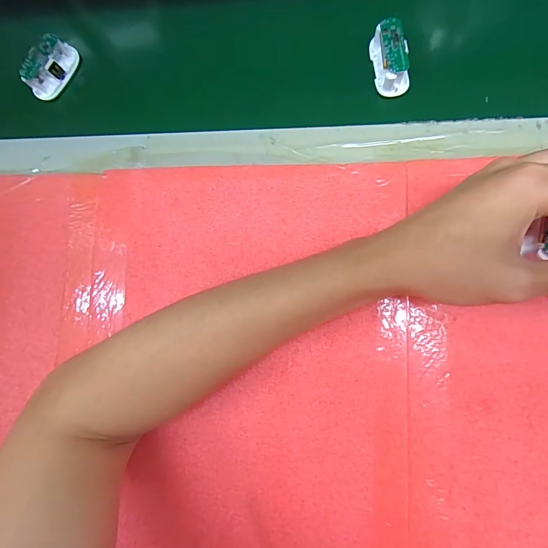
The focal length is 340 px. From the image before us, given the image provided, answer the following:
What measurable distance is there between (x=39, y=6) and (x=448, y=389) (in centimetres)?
83.8

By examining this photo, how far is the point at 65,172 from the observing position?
0.309 m

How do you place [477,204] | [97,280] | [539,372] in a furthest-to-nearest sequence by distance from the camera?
[97,280]
[539,372]
[477,204]

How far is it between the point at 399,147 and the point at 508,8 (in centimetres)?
73.6

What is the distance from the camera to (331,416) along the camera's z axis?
0.856ft

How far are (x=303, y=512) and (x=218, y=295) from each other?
177 mm

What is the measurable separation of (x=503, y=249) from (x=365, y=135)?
156 mm

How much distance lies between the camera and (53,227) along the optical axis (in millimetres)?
303

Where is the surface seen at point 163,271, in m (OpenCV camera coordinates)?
(-0.094, -0.002, 0.289)

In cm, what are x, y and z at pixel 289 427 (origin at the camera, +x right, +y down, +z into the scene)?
(1.2, 11.9, 26.4)

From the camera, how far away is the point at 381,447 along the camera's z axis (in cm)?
25.4

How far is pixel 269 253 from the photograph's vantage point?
28.1 centimetres

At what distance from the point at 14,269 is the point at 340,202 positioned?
0.292 m

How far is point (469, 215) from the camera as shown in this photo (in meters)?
0.188

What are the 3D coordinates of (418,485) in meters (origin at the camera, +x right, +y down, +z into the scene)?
(0.105, 0.154, 0.248)

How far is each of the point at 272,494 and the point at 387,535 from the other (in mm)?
87

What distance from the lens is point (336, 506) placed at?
254 mm

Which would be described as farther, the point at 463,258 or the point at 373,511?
the point at 373,511

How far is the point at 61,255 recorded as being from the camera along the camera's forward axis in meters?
0.301

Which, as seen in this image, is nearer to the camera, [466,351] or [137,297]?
[466,351]

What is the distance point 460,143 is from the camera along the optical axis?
278mm

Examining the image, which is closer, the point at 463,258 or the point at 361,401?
the point at 463,258

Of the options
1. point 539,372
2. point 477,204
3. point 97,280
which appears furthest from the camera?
point 97,280
